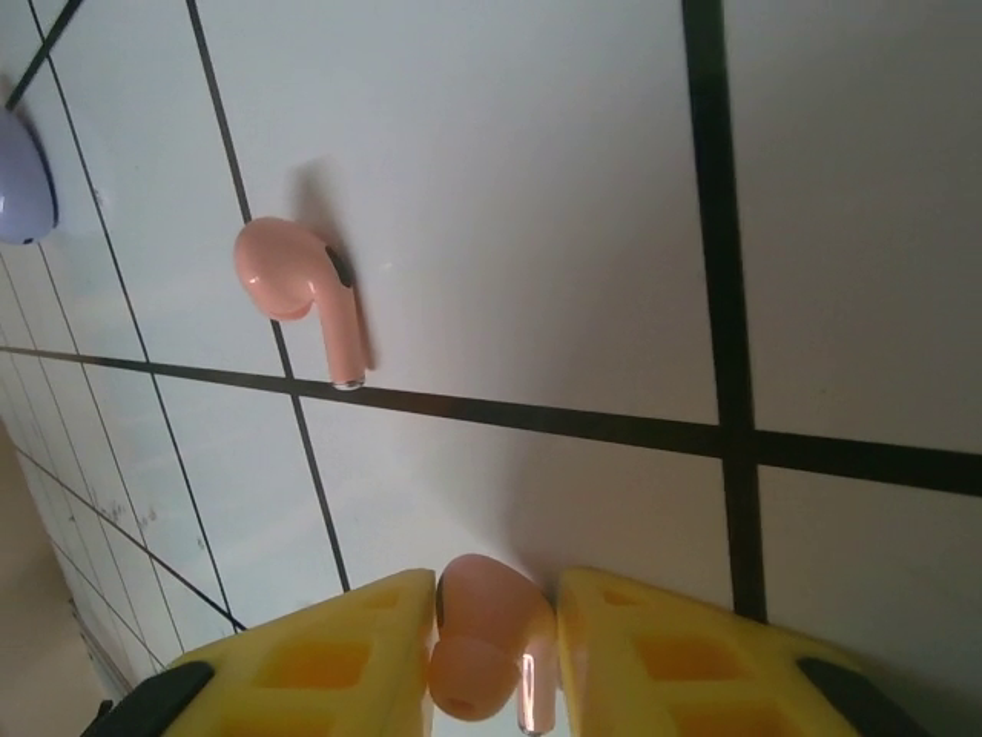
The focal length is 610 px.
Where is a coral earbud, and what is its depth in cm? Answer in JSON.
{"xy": [496, 621], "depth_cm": 8.7}
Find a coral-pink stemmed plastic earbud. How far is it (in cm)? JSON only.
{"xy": [287, 269], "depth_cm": 10.1}
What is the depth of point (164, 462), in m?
0.228
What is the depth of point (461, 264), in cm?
8.8
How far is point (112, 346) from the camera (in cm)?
23.0
